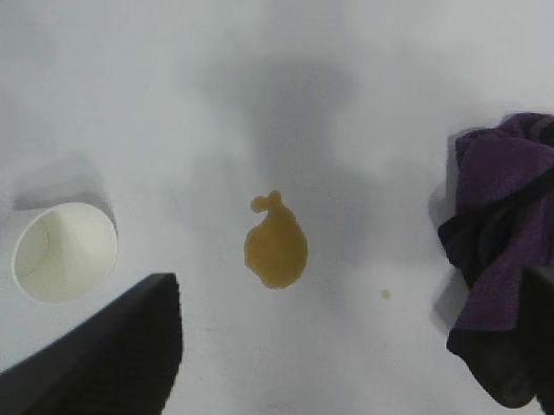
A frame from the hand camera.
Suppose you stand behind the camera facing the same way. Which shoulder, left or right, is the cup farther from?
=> right
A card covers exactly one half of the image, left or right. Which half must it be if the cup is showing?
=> right
